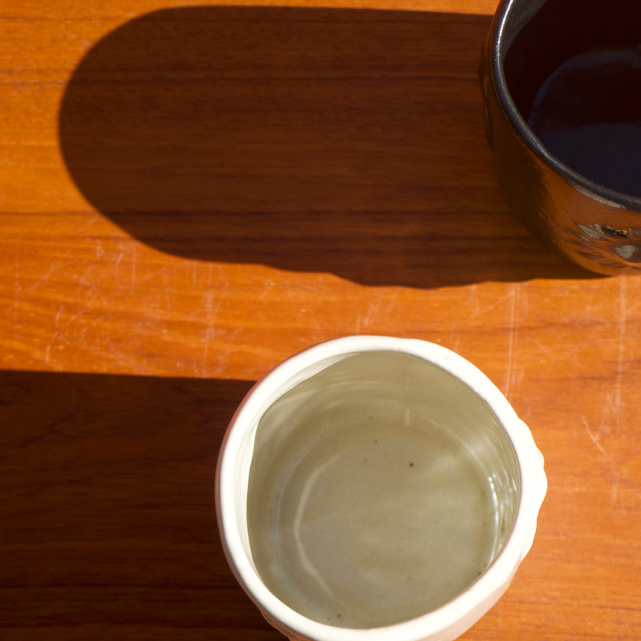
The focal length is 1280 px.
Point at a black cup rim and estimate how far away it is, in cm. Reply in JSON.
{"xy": [591, 185], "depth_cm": 30.1}
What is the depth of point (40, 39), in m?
0.378
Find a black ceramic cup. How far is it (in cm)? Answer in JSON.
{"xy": [637, 94], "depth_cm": 36.4}
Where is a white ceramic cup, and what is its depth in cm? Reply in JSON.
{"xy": [377, 497], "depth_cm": 34.9}
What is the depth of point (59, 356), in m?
0.364
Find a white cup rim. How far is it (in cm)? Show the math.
Location: (435, 616)
Edges: (216, 483), (539, 506)
Apparent size = √((539 − 216)² + (506 − 483)²) = 324 px
Real size ≈ 7.4 cm
Depth = focal length × real size / apparent size = 1280 × 7.4 / 324 = 29.2 cm
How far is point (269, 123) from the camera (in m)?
0.371
